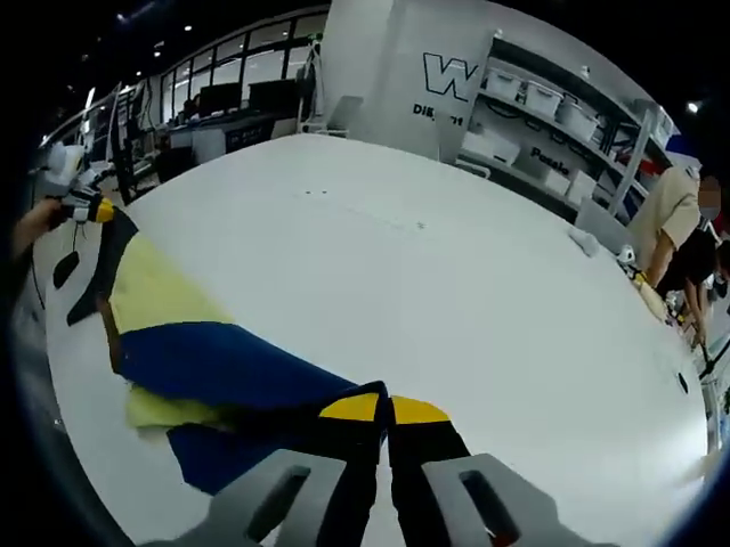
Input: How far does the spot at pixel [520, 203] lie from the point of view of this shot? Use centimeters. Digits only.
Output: 69.5
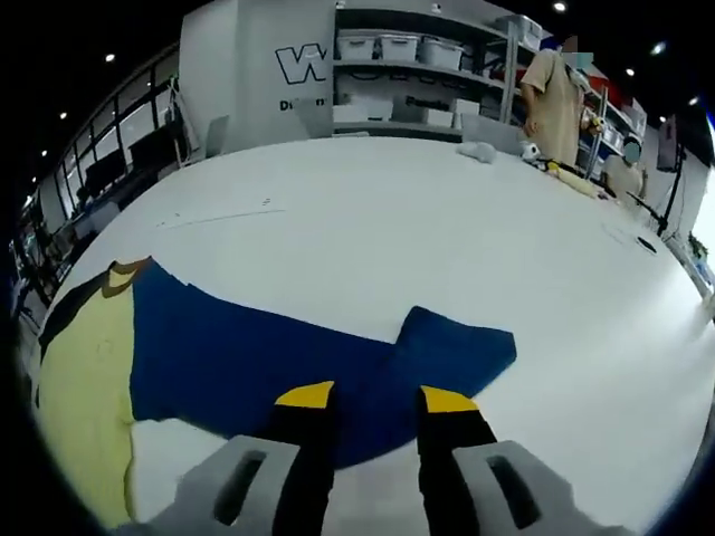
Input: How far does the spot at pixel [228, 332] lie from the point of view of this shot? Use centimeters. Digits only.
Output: 15.8
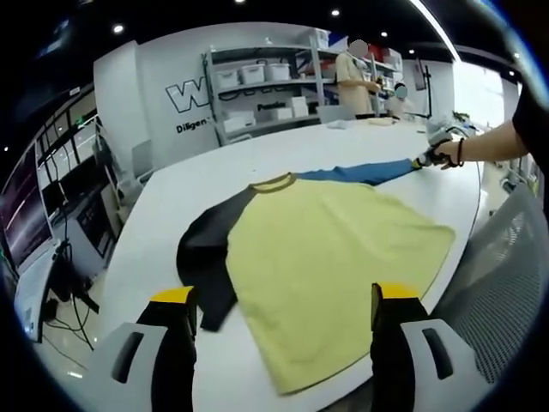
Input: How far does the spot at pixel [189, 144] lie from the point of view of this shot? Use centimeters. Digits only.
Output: 230.8
